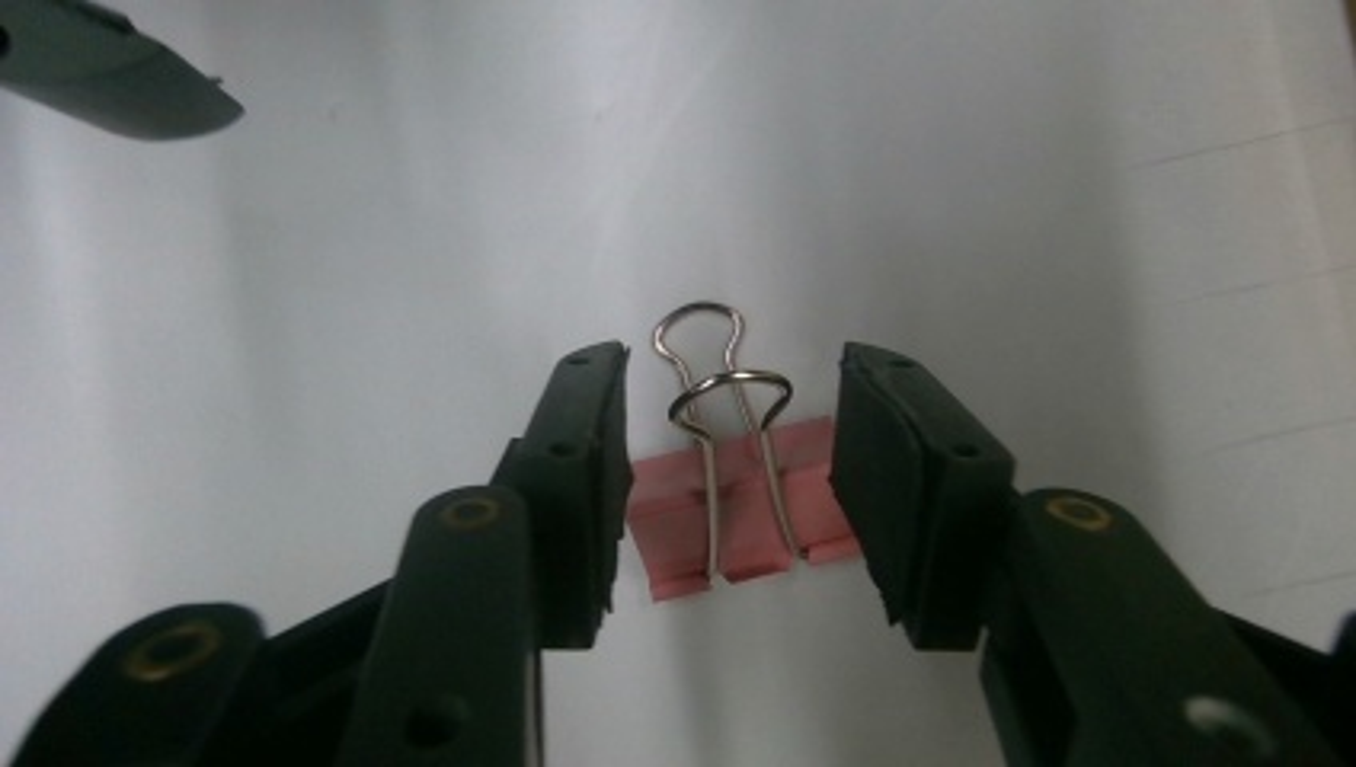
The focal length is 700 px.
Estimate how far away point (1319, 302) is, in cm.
14.3
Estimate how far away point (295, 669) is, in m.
0.062
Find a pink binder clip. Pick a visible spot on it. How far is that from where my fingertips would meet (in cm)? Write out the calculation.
Where the fingertips would meet: at (731, 423), depth ≈ 11.2 cm
Pink binder clip: at (714, 519), depth ≈ 13.5 cm
Ahead = object depth - fingertip depth = 13.5 - 11.2 = 2.3 cm
Right of the fingertips ≈ -0.1 cm
Down from the fingertips ≈ 2.0 cm
Straight-line distance = √(ahead² + right² + down²) = √(2.3² + (-0.1)² + 2.0²) = 3.0 cm
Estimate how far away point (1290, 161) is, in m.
0.143
